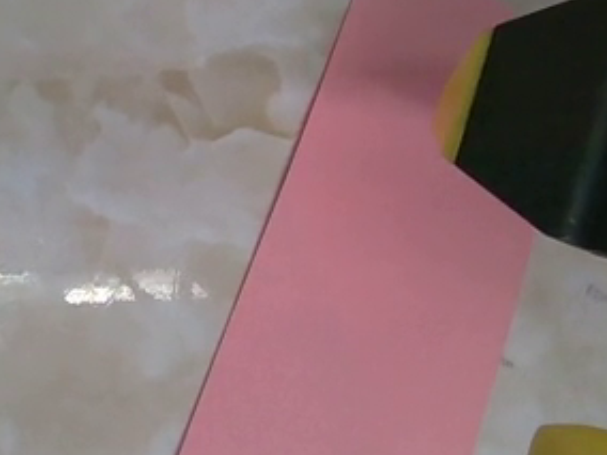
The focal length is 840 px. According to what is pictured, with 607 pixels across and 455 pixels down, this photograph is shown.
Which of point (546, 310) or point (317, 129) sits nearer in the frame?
point (317, 129)

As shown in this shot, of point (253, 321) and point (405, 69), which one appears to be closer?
point (253, 321)

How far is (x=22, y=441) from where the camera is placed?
209 millimetres

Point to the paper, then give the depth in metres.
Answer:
(370,297), 0.270 metres

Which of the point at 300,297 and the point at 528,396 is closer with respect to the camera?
the point at 300,297

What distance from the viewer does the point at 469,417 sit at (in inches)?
11.38

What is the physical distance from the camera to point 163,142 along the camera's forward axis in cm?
23.3

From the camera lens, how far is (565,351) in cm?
31.5

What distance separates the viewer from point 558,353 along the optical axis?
12.31 inches

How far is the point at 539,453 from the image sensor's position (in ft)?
0.32

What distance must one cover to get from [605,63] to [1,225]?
0.478ft

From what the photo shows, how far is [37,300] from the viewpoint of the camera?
0.21 metres

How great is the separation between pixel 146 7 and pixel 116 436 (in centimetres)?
11.8

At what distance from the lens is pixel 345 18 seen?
10.62 inches

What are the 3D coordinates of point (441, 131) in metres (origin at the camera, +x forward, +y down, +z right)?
(0.208, -0.023, 0.033)

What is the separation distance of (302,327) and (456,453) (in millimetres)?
71

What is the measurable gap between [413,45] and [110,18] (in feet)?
0.35

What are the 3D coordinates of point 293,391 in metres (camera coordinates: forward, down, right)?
(0.253, 0.048, -0.004)
